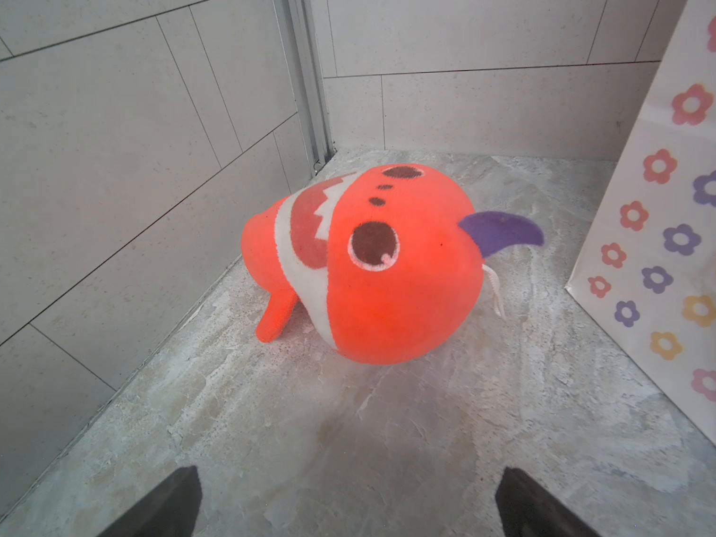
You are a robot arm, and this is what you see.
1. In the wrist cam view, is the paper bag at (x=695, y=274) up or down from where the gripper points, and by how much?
Move 30 mm up.
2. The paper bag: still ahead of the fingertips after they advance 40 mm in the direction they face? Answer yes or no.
Yes.
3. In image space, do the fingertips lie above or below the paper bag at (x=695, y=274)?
The fingertips appear below the paper bag at (x=695, y=274) in the 2D image.
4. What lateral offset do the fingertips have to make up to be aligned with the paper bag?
It comes to 168 mm to the right.
